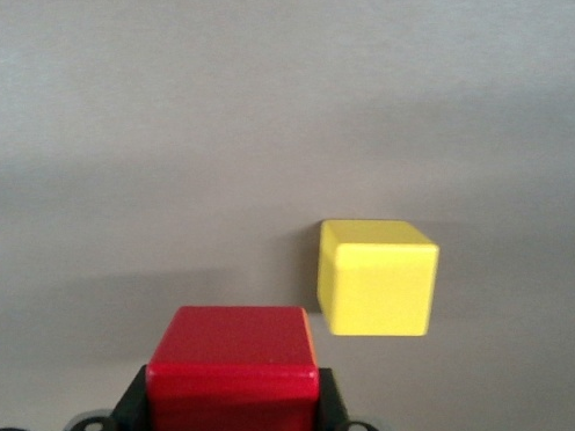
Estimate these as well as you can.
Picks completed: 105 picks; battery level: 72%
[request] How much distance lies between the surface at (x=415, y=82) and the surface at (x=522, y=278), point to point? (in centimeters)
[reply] Roughly 13.9 centimetres.
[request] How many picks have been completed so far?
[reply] 105 picks have been completed so far.
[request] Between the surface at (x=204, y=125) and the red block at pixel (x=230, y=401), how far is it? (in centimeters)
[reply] Roughly 16.5 centimetres.
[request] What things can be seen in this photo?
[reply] red block, yellow cube, black gripper parts
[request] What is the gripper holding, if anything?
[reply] a red block
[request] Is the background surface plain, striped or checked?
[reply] Plain
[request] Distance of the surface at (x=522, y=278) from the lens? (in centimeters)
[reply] Roughly 28.4 centimetres.
